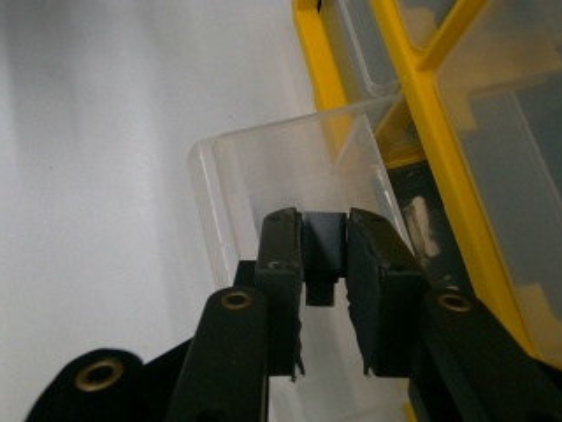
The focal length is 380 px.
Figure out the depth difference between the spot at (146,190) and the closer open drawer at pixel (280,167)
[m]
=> 0.052 m
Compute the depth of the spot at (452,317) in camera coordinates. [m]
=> 0.063 m
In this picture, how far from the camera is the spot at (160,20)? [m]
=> 0.293 m
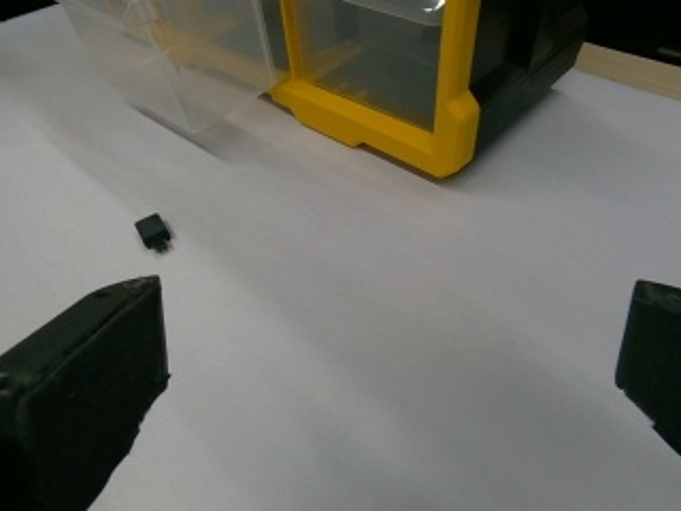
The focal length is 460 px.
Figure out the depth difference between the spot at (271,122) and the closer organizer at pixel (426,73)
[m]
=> 0.091 m
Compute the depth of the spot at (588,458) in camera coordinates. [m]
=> 0.165 m
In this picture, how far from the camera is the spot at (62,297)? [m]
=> 0.237 m
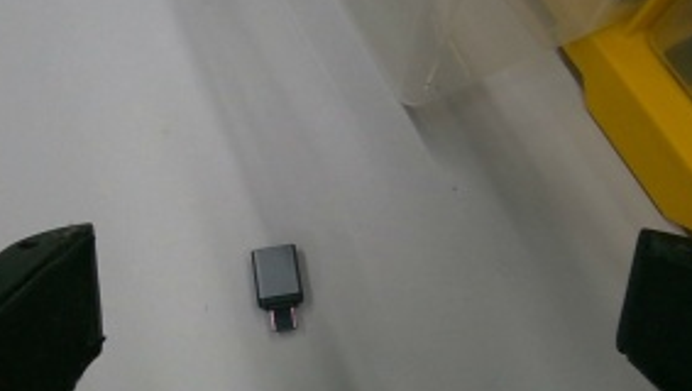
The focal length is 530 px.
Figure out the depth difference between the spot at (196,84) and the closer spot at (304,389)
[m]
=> 0.036 m
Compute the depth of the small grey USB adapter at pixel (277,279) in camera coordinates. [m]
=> 0.164 m
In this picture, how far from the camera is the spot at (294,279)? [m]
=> 0.164 m
